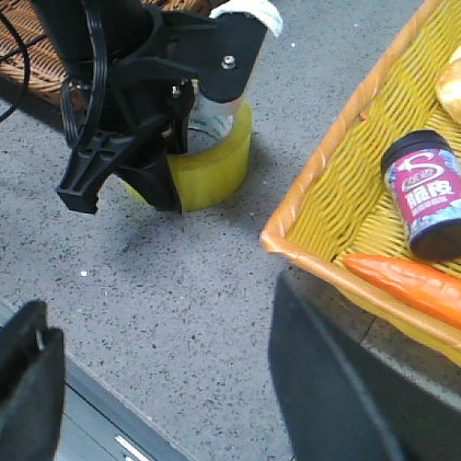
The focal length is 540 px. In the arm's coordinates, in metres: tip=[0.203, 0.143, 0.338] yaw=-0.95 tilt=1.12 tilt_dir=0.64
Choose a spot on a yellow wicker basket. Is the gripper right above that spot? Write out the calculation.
Yellow wicker basket: at (336, 211)
Going straight down, the gripper lands: below the picture
Error right in the picture ~ 0.111 m
Error up in the picture ~ 0.180 m
Picture right, in the arm's axes = (cos(yaw), sin(yaw)) = (cos(-0.95), sin(-0.95)) = (0.582, -0.813)
Picture up, in the arm's axes = (-sin(yaw), cos(yaw)) = (0.813, 0.582)
Move = error right * picture right + error up * picture up = 0.111 * (0.582, -0.813) + 0.180 * (0.813, 0.582) = (0.211, 0.015) m
Target = tip + move = (0.203, 0.143) + (0.211, 0.015) = (0.414, 0.158) m
Distance to move = sqrt(0.211**2 + 0.015**2) = 0.212 m
Lined up (within 0.02 m)? 0.212 >= 0.02, so no
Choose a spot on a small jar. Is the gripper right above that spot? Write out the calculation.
Small jar: at (446, 227)
Going straight down, the gripper lands: below the picture
Error right in the picture ~ 0.167 m
Error up in the picture ~ 0.152 m
Picture right, in the arm's axes = (cos(yaw), sin(yaw)) = (cos(-0.95), sin(-0.95)) = (0.582, -0.813)
Picture up, in the arm's axes = (-sin(yaw), cos(yaw)) = (0.813, 0.582)
Move = error right * picture right + error up * picture up = 0.167 * (0.582, -0.813) + 0.152 * (0.813, 0.582) = (0.221, -0.047) m
Target = tip + move = (0.203, 0.143) + (0.221, -0.047) = (0.424, 0.096) m
Distance to move = sqrt(0.221**2 + (-0.047)**2) = 0.226 m
Lined up (within 0.02 m)? 0.226 >= 0.02, so no
